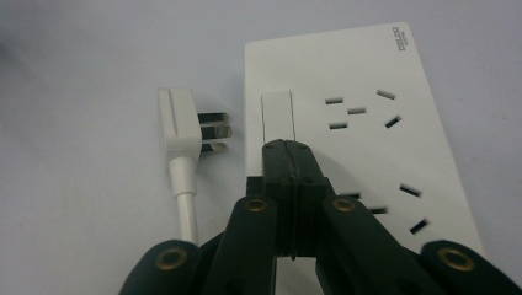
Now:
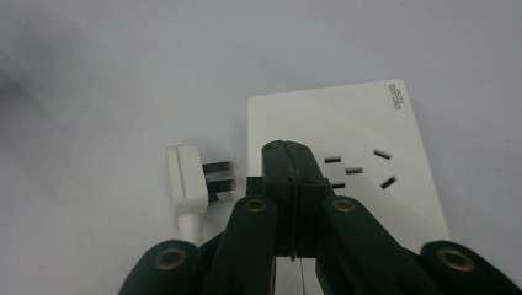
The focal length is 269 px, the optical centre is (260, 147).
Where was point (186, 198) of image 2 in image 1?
[178, 137]
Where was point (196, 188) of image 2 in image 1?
[189, 129]
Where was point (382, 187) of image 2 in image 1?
[386, 126]
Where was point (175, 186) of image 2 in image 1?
[166, 125]
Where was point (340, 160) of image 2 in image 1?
[342, 101]
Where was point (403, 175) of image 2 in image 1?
[408, 114]
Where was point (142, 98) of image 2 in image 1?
[133, 55]
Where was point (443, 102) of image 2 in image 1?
[447, 53]
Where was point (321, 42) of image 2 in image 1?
out of view
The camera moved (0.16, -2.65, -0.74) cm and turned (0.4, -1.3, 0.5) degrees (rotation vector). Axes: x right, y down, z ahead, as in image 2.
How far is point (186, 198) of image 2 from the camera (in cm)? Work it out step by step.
Same point in image 1: (178, 137)
Lens distortion: small
Corrected for the turn = (178, 137) rotated by (-0.4, 1.3, -0.5) degrees = (185, 140)
Disparity in y = 140 - 198 = -58 px
Pixels from centre = 140 - 147 = -7 px
Depth = (focal length * move down - pixels from centre * move ahead) / disparity = (269 * (-2.65) - (-7) * (-0.74)) / (-58) = (-712.85 - 5.18) / (-58) = -718.03 / (-58) = 12.4 cm
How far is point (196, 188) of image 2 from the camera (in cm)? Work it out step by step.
Same point in image 1: (189, 129)
Lens distortion: small
Corrected for the turn = (189, 129) rotated by (-0.4, 1.3, -0.5) degrees = (195, 132)
Disparity in y = 132 - 188 = -56 px
Pixels from centre = 132 - 147 = -15 px
Depth = (focal length * move down - pixels from centre * move ahead) / disparity = (269 * (-2.65) - (-15) * (-0.74)) / (-56) = (-712.85 - 11.1) / (-56) = -723.95 / (-56) = 12.9 cm
